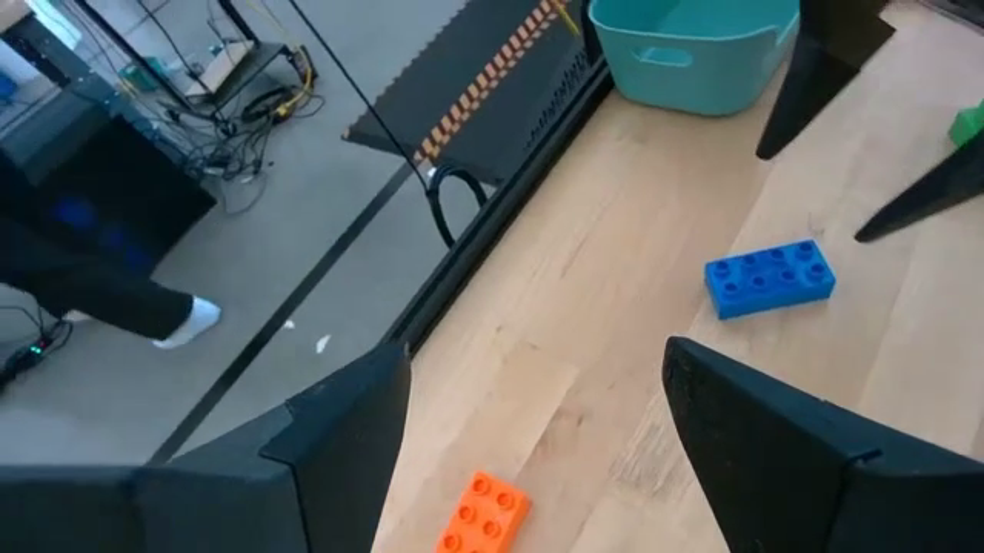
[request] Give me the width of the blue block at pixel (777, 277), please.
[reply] around 0.035 metres
